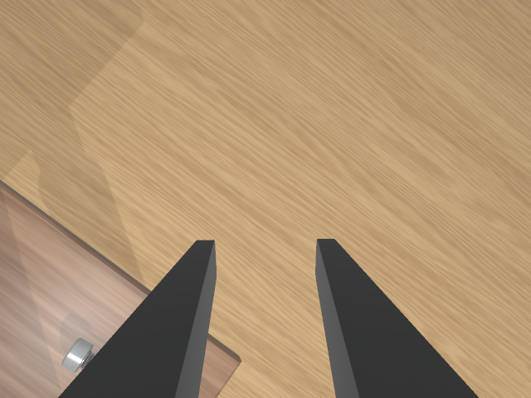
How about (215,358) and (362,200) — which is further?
(362,200)

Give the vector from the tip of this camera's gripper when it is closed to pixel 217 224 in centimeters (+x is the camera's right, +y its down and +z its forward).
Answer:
(-12.3, 5.0, 106.4)

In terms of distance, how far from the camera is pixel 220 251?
1180 millimetres

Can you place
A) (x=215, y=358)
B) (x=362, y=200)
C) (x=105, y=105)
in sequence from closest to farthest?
(x=215, y=358)
(x=105, y=105)
(x=362, y=200)

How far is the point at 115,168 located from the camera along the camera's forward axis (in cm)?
116.3

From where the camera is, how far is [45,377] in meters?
0.380

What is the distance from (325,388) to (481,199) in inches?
26.91

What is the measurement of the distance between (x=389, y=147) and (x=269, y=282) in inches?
19.69

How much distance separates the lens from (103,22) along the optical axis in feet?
3.941

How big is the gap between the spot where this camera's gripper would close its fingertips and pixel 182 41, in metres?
1.209

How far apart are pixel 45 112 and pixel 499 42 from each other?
1.300 metres

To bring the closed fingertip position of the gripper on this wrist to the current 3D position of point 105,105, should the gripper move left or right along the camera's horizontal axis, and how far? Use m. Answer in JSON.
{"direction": "left", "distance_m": 0.407}

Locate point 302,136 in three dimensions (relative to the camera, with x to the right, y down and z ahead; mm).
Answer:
(100, -170, 1253)

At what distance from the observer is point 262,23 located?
1273 millimetres

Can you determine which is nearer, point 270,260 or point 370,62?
point 270,260

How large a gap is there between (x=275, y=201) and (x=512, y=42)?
2.899ft

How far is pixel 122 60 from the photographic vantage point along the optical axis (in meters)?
1.198

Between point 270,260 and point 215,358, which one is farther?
point 270,260

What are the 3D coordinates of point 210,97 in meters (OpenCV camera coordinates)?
(-0.146, -0.269, 1.224)

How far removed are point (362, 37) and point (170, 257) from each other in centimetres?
81.5

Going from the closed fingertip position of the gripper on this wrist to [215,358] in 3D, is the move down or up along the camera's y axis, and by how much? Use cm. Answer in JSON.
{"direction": "down", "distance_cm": 12.4}

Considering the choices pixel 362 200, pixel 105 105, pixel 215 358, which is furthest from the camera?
pixel 362 200

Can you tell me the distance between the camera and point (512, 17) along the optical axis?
1.408 meters

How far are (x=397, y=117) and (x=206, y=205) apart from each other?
1.941 ft

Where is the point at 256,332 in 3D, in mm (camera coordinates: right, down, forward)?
(-24, 338, 1171)

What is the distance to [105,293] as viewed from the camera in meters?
0.396

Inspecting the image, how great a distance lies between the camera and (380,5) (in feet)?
4.394
